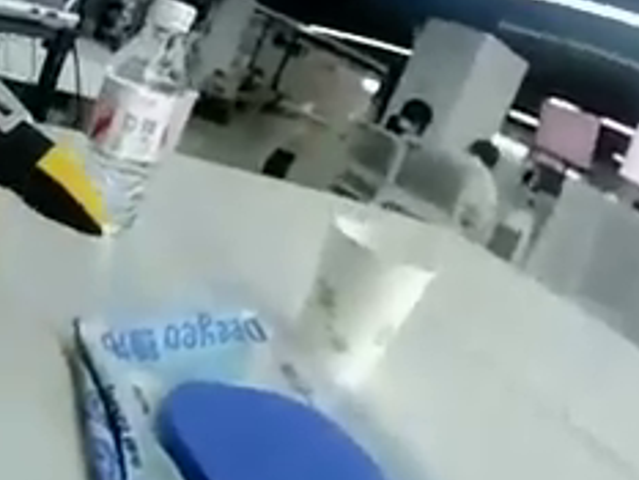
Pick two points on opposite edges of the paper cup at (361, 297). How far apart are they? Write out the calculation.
True size ≈ 5.7 cm
Endpoints: (316, 274), (405, 319)
Size in the image = √((405 − 316)² + (319 − 274)²) = 100 px
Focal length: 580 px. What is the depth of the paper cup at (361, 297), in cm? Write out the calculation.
Depth = focal length × true size ÷ size in the image = 580 × 5.7 ÷ 100 = 33.1 cm
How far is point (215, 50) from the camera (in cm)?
496.5
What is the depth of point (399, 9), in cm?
507.2
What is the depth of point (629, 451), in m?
0.442
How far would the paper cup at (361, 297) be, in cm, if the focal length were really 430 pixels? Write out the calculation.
Depth = focal length × true size ÷ size in the image = 430 × 5.7 ÷ 100 = 24.5 cm
